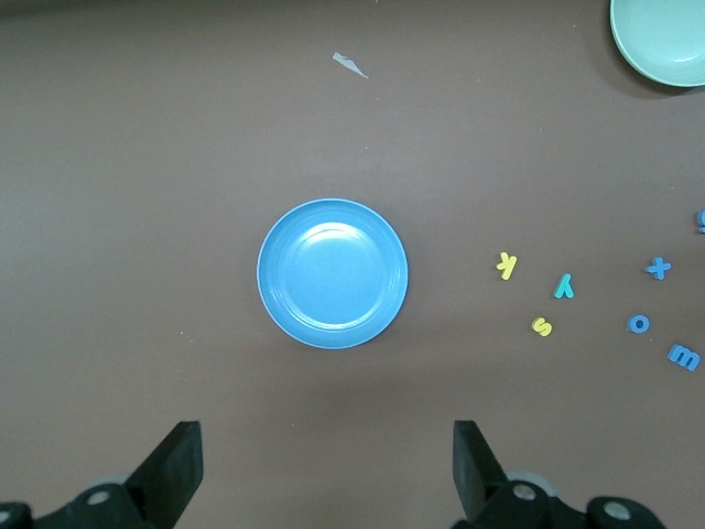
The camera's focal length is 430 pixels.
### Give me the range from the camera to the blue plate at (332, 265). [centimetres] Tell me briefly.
In this image, the depth of the blue plate at (332, 265) is roughly 57.3 centimetres.

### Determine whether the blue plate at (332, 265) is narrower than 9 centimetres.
no

